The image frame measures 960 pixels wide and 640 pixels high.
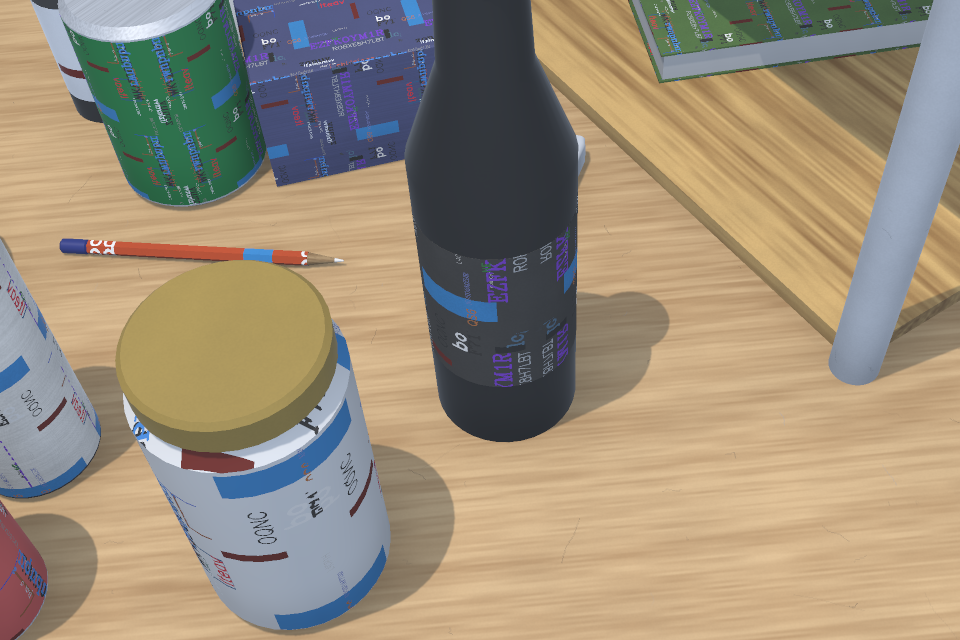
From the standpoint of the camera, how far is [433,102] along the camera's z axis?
375mm

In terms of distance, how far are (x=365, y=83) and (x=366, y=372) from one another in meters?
0.142

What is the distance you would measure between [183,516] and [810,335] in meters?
0.283

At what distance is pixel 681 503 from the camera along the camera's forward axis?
1.538 ft

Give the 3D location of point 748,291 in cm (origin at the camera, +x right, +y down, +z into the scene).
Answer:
(12.3, -1.3, 53.6)

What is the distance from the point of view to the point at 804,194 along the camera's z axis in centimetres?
55.9

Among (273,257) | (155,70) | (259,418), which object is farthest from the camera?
(273,257)

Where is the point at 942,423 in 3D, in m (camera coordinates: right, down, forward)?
(0.192, 0.043, 0.486)

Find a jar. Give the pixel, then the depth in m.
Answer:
(258,439), 0.346 m

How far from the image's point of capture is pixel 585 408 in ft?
1.641

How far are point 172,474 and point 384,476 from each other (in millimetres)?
137

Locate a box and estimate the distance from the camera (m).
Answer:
(335, 80), 0.554 m

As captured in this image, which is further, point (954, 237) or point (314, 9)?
point (314, 9)

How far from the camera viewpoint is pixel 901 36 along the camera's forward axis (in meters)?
0.617

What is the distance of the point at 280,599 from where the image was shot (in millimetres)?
418

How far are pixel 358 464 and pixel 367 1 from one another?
0.275m

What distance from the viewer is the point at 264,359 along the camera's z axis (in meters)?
0.352

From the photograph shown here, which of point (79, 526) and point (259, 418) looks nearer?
point (259, 418)

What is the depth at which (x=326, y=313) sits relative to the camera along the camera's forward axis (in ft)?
1.191
